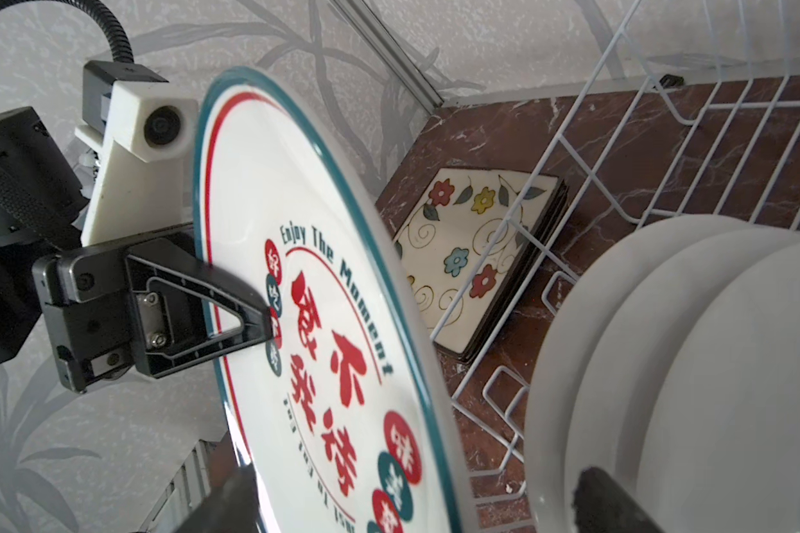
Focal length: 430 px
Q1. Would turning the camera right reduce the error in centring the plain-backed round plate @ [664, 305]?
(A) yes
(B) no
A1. A

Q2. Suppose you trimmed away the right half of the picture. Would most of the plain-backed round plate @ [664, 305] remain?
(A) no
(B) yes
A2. A

